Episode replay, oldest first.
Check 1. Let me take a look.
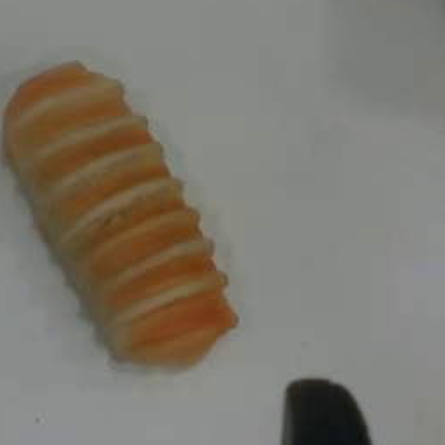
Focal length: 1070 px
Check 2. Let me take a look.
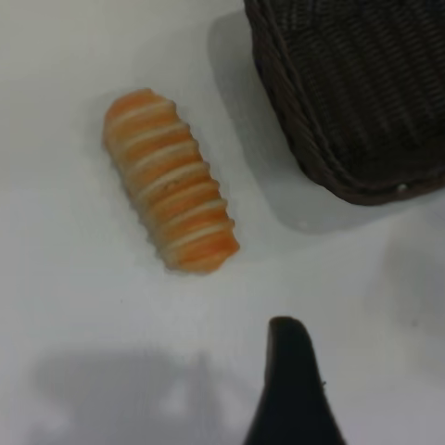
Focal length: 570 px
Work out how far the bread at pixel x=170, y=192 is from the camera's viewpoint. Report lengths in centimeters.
40.8

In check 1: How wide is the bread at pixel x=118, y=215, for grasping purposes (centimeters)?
6.5

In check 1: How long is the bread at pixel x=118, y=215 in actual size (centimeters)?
14.8

